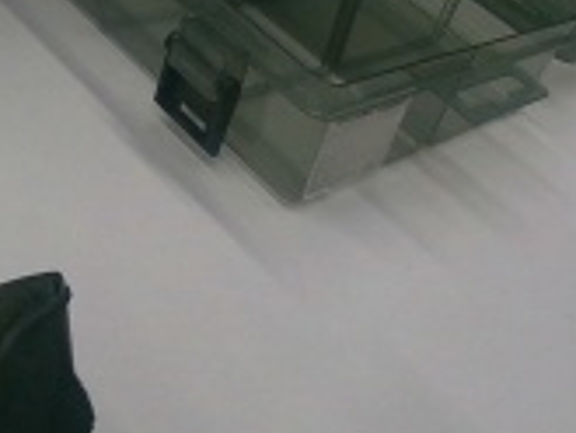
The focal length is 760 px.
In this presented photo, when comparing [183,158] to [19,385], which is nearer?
[19,385]

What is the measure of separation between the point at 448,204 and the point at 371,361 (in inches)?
2.87

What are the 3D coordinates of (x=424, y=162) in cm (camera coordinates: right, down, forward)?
(4.5, -1.8, 25.0)

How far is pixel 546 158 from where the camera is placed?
0.27m

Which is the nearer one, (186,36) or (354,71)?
(186,36)

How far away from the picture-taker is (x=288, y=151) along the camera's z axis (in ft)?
0.68

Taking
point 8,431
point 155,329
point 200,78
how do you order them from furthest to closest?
point 200,78
point 155,329
point 8,431

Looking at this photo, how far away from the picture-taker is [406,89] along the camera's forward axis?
207 millimetres

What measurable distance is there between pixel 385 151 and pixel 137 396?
10.9 centimetres

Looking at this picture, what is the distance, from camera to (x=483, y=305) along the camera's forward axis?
207mm

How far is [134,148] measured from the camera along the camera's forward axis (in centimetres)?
21.8

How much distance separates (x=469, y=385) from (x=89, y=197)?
10.9 centimetres

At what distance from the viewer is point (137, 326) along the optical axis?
173mm

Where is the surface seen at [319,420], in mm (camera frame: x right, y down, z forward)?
(7, 46, 167)

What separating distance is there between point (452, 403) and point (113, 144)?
0.12 m

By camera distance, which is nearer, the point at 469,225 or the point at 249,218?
the point at 249,218

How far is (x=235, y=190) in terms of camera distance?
0.707ft

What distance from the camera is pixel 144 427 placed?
0.508 ft

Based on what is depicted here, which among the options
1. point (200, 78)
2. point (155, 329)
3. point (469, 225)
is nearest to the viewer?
point (155, 329)

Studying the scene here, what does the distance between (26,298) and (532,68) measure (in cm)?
20.6

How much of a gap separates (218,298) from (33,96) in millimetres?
88

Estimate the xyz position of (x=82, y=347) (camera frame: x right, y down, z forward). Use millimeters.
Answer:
(-45, 29, 165)

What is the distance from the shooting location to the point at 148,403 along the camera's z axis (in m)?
0.16
